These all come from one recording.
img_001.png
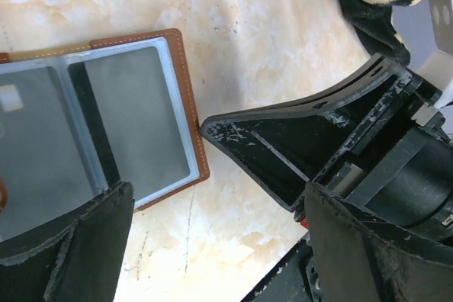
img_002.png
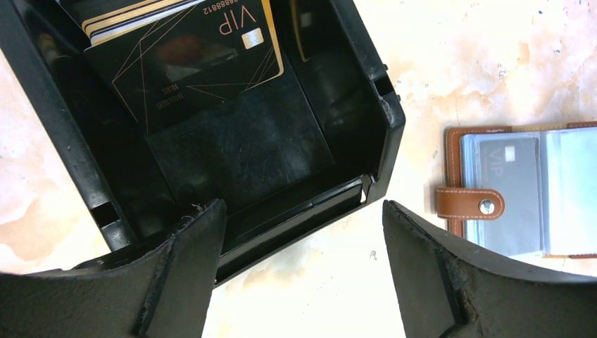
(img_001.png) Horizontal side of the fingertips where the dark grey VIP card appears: left
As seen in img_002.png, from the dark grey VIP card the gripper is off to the left.
